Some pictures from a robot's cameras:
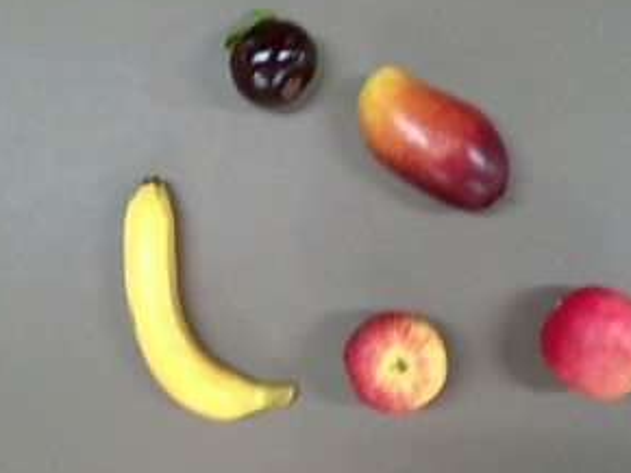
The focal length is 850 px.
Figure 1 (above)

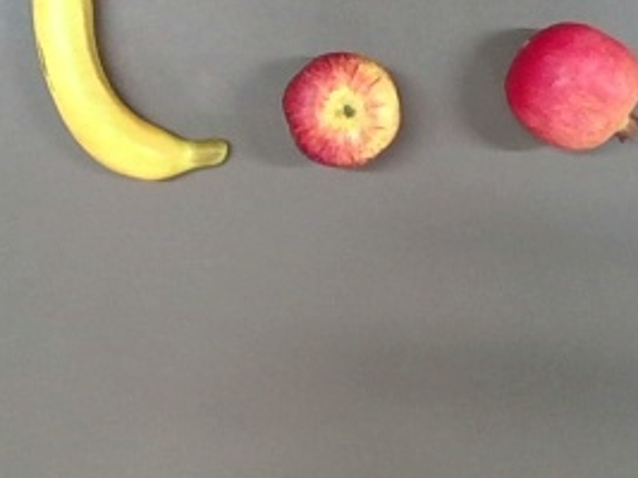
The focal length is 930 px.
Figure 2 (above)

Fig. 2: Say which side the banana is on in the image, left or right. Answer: left
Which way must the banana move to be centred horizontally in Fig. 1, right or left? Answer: right
